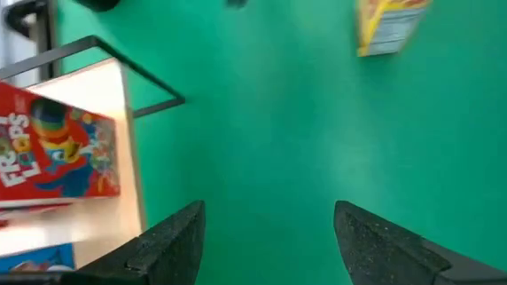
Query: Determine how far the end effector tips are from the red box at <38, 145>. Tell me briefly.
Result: Around 0.168m to the red box at <38, 145>.
